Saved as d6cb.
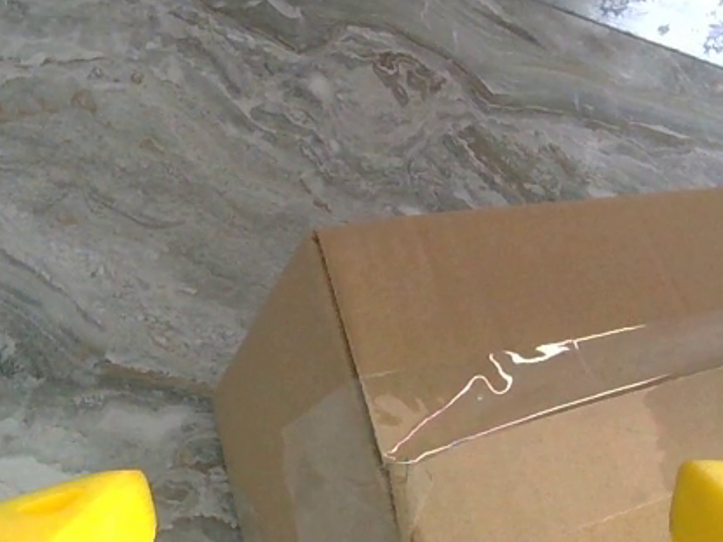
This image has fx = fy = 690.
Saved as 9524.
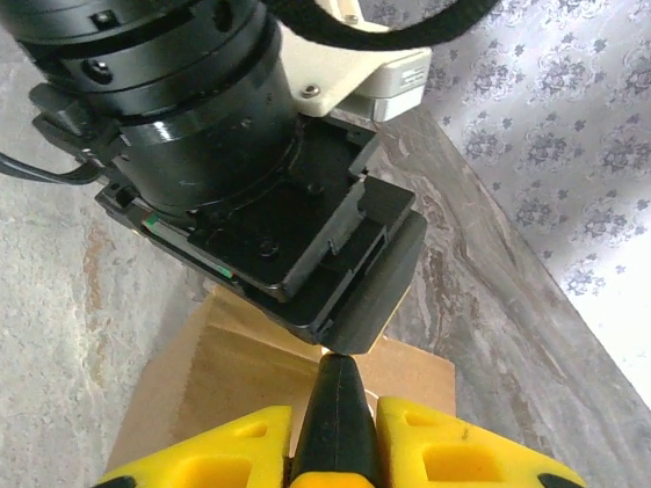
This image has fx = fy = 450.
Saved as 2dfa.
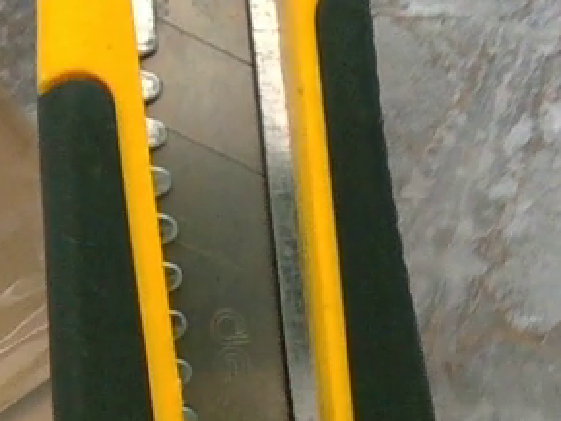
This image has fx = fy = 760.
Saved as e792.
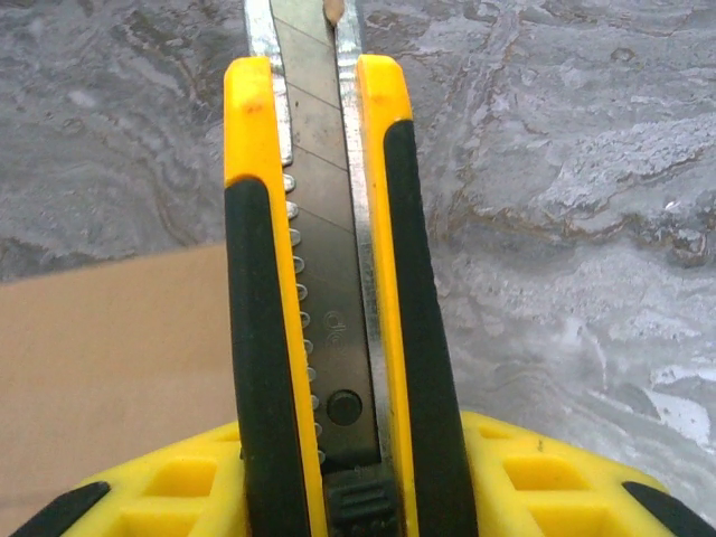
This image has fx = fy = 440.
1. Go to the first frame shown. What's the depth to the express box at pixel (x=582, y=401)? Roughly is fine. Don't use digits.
nineteen centimetres
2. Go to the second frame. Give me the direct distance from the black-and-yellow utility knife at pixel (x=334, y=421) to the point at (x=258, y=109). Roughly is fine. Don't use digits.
eight centimetres
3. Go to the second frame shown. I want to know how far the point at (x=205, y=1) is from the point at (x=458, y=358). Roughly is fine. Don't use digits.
forty-four centimetres
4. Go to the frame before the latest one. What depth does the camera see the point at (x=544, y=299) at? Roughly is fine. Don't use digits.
twenty-six centimetres
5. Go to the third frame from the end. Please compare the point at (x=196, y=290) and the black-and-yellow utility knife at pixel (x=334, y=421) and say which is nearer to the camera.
the black-and-yellow utility knife at pixel (x=334, y=421)
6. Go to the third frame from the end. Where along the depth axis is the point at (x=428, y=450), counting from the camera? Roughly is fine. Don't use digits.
seven centimetres
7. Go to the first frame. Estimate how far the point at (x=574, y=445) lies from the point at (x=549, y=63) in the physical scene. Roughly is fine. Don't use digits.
forty-two centimetres
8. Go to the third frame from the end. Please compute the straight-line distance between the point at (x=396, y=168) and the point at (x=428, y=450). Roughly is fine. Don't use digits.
fifty-one centimetres
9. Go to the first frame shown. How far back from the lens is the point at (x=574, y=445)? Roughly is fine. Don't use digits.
eighteen centimetres
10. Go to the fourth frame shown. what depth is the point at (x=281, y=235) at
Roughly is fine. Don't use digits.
seven centimetres
